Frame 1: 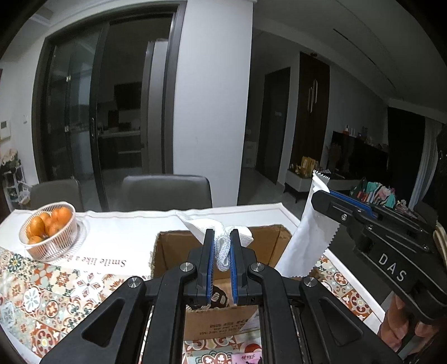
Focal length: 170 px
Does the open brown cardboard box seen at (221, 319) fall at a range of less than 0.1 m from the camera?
nope
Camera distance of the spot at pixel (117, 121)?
2.814 m
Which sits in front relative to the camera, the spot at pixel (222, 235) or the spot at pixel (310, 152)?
the spot at pixel (222, 235)
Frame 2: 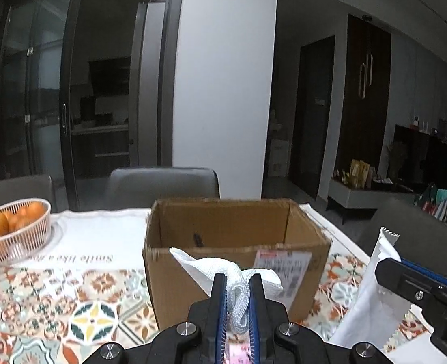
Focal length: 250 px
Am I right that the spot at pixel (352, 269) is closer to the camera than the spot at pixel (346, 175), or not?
yep
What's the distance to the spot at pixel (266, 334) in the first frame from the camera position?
0.044 m
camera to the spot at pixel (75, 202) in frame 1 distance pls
0.523 m
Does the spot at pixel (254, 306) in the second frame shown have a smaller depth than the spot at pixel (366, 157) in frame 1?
yep
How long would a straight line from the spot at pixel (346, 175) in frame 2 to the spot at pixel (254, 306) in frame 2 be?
2.584 m
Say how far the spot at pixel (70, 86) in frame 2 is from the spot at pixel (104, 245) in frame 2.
1.359 m
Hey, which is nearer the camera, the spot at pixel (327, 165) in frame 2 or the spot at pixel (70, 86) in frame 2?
the spot at pixel (70, 86) in frame 2
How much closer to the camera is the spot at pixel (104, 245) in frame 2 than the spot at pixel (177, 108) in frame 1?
0.649 m
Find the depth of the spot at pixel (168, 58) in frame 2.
1.317 m
